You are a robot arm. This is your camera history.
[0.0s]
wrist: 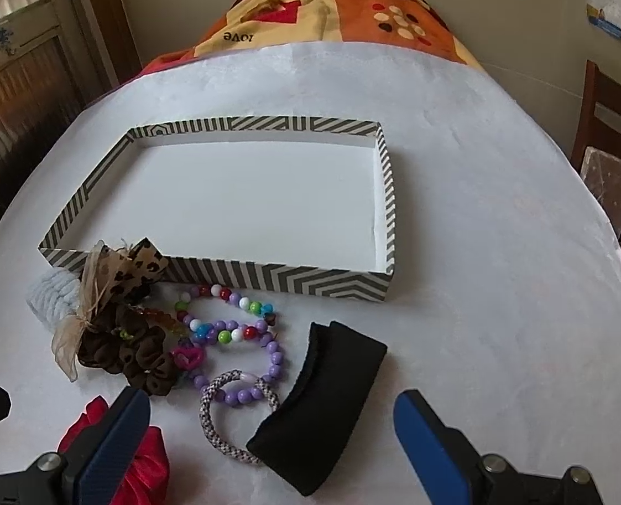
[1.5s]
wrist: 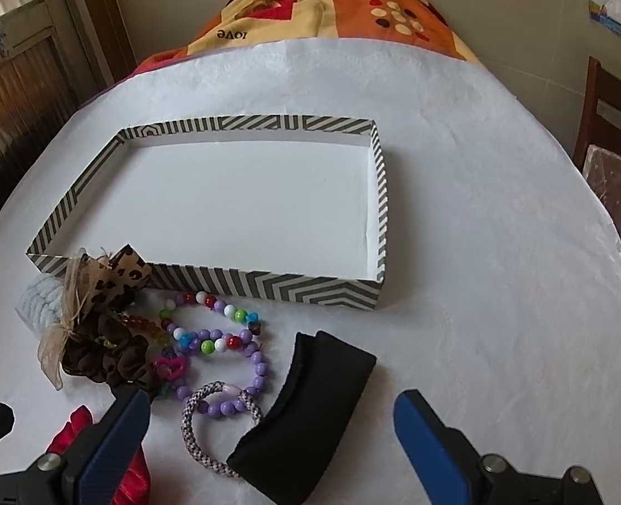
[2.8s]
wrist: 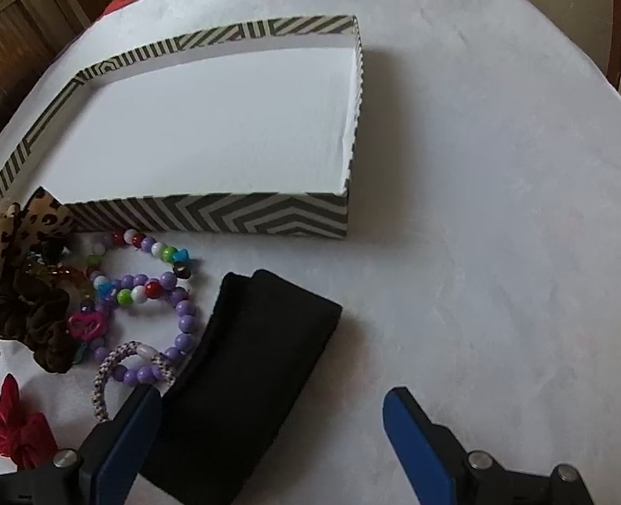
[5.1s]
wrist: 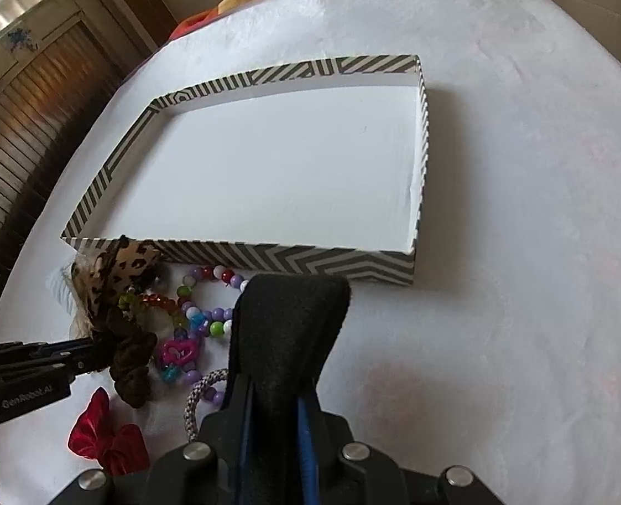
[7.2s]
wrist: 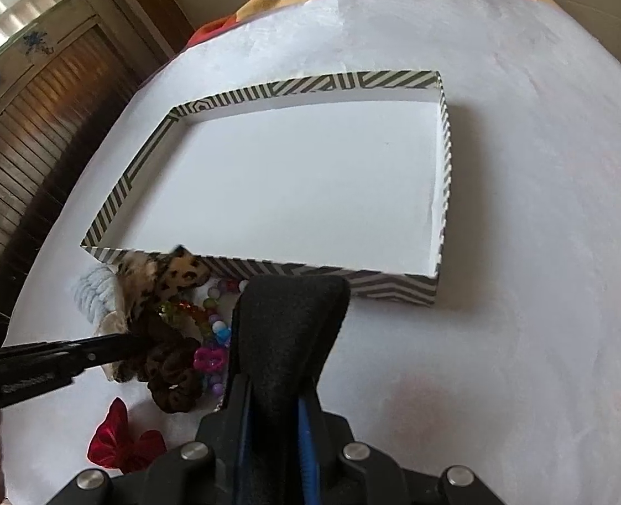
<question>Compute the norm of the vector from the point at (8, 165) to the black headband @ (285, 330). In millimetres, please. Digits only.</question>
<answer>625</answer>
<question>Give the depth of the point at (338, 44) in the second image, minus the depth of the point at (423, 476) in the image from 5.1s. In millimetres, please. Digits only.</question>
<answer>410</answer>
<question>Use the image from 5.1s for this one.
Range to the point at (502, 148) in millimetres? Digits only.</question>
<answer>236</answer>
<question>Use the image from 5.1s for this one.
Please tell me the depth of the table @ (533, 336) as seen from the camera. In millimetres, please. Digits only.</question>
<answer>160</answer>
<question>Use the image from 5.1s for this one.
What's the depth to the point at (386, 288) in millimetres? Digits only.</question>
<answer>200</answer>
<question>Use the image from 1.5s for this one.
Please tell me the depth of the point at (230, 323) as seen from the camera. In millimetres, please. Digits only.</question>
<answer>240</answer>
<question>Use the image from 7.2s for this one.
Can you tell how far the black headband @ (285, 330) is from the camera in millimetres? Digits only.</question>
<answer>115</answer>
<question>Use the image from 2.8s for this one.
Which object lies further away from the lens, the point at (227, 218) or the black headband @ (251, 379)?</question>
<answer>point at (227, 218)</answer>
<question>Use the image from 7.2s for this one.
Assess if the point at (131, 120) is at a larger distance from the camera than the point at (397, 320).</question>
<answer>Yes.</answer>
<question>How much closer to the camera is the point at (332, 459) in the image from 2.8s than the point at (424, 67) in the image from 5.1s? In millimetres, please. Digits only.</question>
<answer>194</answer>
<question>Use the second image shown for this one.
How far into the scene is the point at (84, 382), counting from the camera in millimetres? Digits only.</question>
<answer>205</answer>
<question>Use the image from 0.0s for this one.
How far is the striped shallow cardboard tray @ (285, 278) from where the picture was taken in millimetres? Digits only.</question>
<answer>244</answer>
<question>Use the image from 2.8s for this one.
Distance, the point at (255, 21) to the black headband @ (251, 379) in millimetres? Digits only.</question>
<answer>312</answer>
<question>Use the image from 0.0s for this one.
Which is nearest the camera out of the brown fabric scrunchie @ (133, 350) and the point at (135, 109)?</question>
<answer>brown fabric scrunchie @ (133, 350)</answer>
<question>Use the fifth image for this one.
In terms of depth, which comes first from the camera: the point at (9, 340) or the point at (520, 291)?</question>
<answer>point at (520, 291)</answer>
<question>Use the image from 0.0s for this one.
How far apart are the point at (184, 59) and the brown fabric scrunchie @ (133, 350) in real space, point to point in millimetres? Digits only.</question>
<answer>530</answer>
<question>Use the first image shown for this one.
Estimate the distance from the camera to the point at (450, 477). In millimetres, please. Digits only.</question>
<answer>67</answer>
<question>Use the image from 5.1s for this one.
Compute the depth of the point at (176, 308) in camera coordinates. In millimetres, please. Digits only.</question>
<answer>229</answer>
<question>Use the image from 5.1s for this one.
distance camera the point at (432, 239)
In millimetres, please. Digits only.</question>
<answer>210</answer>
